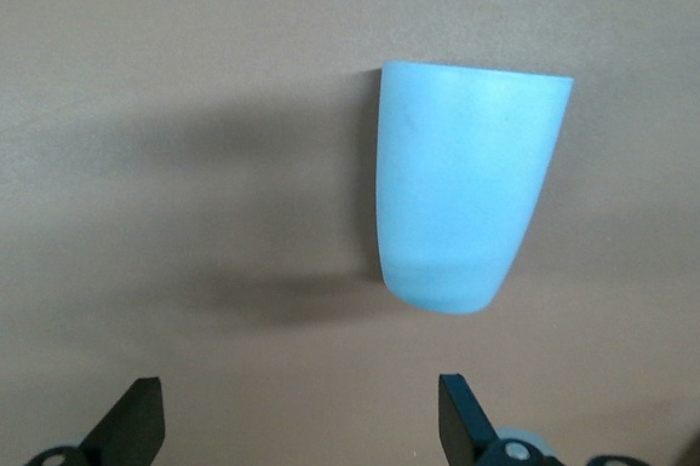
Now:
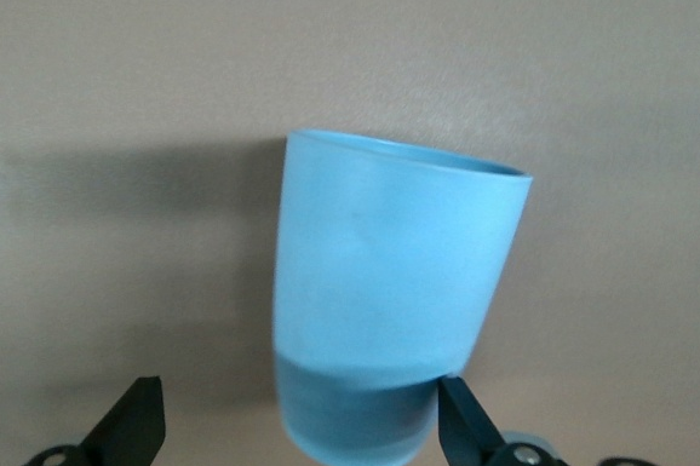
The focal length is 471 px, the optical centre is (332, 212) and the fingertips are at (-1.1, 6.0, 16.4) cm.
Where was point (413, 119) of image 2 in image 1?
[492, 46]
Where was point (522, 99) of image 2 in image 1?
[593, 24]
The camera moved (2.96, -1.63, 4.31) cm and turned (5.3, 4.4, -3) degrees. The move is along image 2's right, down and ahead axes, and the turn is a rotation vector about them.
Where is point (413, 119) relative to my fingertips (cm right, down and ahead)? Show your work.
In image 1: (492, 46)
Lens distortion: small
Without the rotation = (492, 46) rotated by (-5.3, -4.4, 3) degrees = (456, 104)
Disparity in x = 456 − 413 = 43 px
Pixels from centre = 456 − 332 = 124 px
Depth = (focal length × move right − pixels from centre × move ahead) ÷ disparity = (471 × 2.96 − 124 × 4.31) ÷ 43 = (1394.16 − 534.44) ÷ 43 = 859.72 ÷ 43 = 20.0 cm
Right of the camera = (x − centre x) × depth ÷ focal length = (413 − 332) × 20.0 ÷ 471 = 3.4 cm
Down from the camera = (y − centre y) × depth ÷ focal length = (119 − 212) × 20.0 ÷ 471 = -3.9 cm
From the fingertips = (right, down, depth) − fingertips = (3.4, -3.9, 20.0) − (-1.1, 6.0, 16.4) = (4.5, -9.9, 3.6) cm
Would the fingertips close on that exact spot? no
